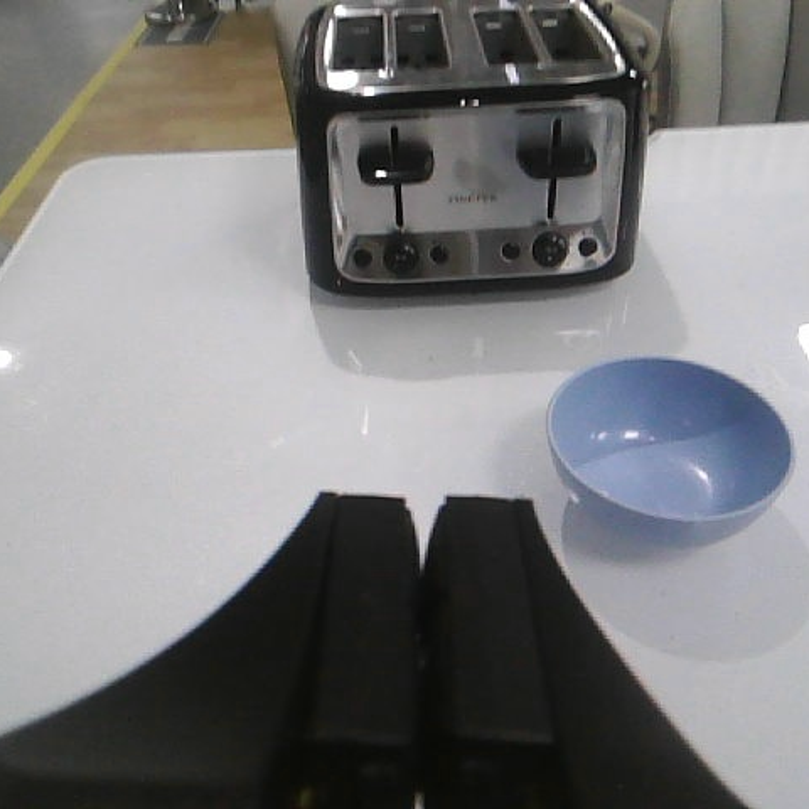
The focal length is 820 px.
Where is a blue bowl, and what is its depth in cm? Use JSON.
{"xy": [669, 447], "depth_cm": 52.2}
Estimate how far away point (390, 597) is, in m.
0.091
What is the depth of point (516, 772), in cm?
7.0
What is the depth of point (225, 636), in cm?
8.1
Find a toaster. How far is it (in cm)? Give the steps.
Position in the image: (471, 130)
Edge pixels: (299, 146), (644, 146)
Apparent span = 644 - 299 = 345 px
True span ~ 25.3 cm
Distance = focal length * true span / apparent span = 820 * 25.3 / 345 = 60.1 cm
